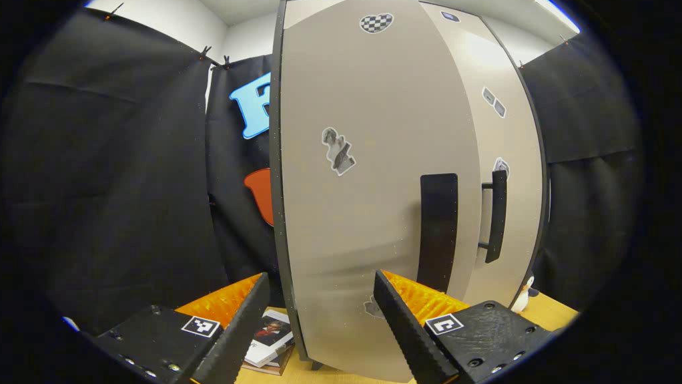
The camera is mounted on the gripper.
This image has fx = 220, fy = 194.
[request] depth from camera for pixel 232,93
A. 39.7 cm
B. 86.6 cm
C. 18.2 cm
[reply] B. 86.6 cm
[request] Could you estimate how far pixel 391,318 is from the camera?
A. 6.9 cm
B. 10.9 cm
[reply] B. 10.9 cm
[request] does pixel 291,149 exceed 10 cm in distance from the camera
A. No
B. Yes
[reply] B. Yes
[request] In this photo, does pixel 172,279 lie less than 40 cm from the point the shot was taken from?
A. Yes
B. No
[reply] B. No
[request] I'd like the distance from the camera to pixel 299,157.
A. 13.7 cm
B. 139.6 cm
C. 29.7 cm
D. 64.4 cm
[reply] C. 29.7 cm
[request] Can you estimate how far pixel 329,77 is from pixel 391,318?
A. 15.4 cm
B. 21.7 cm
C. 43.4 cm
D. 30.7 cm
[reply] D. 30.7 cm
